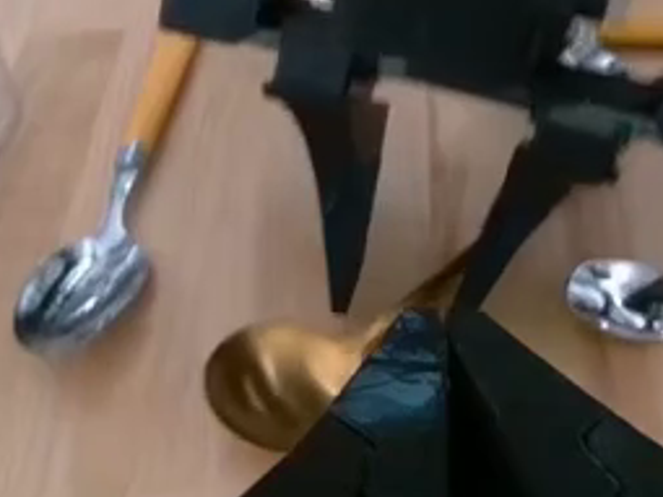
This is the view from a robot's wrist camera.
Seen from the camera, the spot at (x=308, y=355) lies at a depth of 25 cm.
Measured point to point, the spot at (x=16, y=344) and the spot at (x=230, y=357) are 9 cm apart.
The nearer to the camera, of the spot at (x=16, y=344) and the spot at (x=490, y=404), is the spot at (x=490, y=404).
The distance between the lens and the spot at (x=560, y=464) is 7 cm.
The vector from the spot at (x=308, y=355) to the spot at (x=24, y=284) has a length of 11 cm.
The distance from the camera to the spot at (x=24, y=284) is 29 cm.
